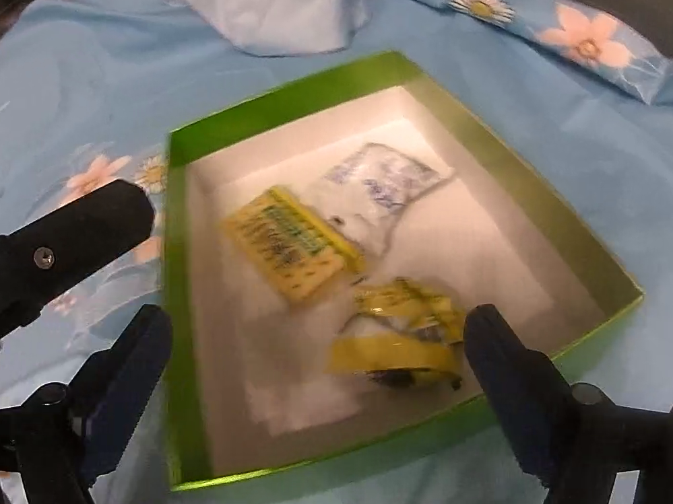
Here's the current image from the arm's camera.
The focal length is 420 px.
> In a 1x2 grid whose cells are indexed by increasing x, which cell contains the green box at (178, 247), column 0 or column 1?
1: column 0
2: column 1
1
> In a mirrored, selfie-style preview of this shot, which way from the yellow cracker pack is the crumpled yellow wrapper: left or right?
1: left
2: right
1
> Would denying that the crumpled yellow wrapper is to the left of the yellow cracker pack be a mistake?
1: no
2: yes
1
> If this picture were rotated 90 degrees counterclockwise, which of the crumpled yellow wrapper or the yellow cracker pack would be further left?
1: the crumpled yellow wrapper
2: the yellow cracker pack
2
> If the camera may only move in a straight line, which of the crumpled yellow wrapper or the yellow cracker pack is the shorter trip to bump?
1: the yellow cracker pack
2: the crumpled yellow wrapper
2
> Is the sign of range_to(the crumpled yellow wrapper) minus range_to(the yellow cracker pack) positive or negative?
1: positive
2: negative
2
